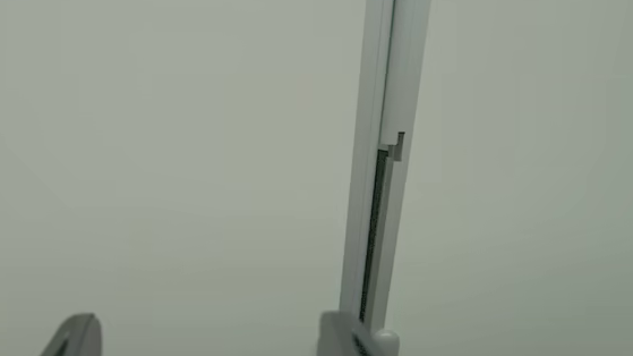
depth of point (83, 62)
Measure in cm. about 64 cm
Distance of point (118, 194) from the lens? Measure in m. about 0.67 m
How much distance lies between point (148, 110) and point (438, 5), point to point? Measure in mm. about 355 mm
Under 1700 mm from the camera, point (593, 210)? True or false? true
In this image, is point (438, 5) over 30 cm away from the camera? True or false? true
